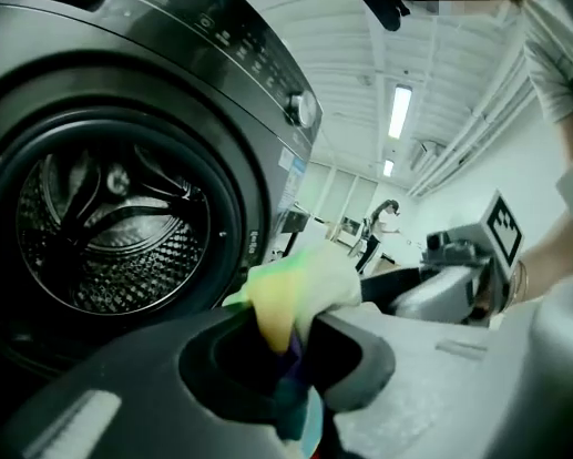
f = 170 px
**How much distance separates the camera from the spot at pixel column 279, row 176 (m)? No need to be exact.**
Somewhere near 0.28m.

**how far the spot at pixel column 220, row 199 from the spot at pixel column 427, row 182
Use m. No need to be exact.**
Estimated: 4.42m.

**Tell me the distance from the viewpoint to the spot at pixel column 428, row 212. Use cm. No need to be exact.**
Close to 319cm.

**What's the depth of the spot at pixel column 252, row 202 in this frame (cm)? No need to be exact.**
The spot at pixel column 252, row 202 sits about 26cm away.

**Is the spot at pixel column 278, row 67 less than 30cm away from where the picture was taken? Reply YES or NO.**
YES

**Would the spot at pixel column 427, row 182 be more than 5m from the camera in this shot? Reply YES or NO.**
NO

